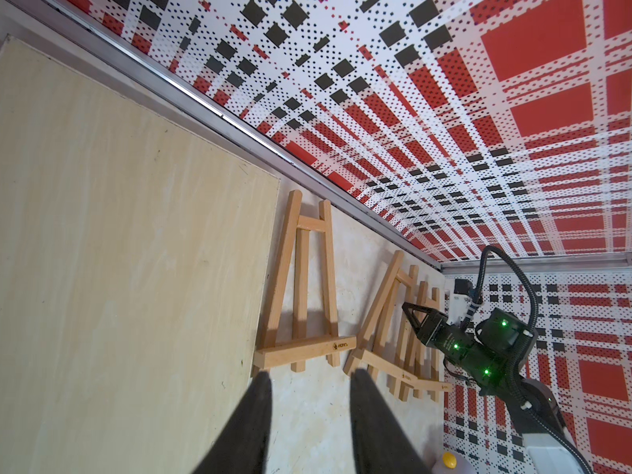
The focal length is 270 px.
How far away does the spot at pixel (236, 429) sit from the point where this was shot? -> 6.7 centimeters
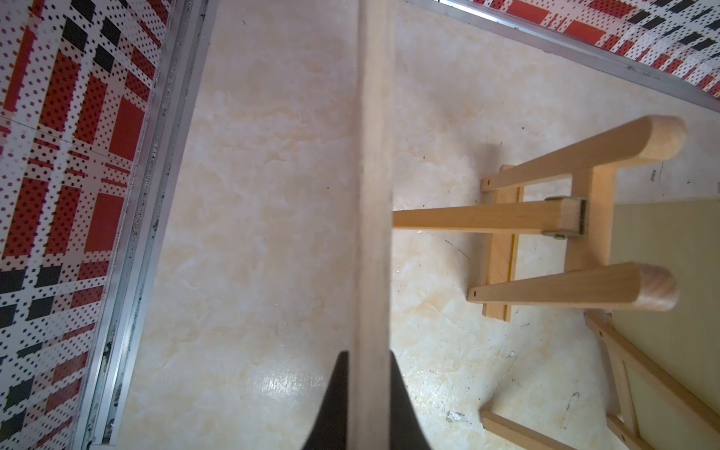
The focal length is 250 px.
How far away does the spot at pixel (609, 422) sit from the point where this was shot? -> 39.2 centimeters
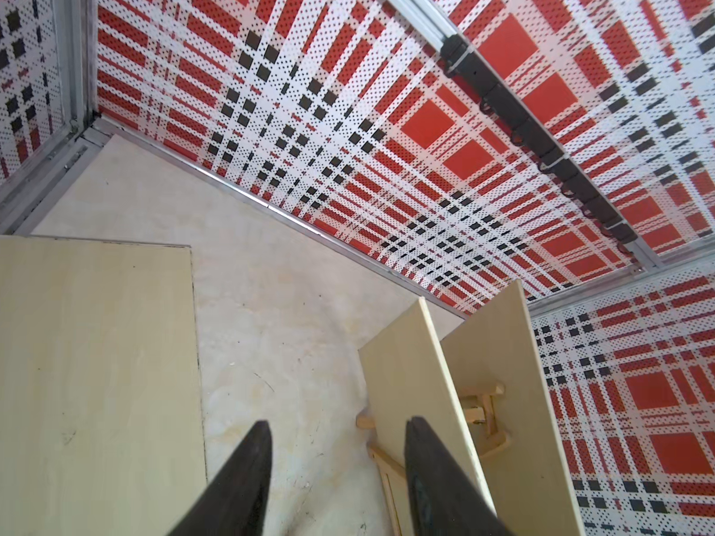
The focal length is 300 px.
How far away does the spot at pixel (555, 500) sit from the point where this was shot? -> 38.6 centimeters
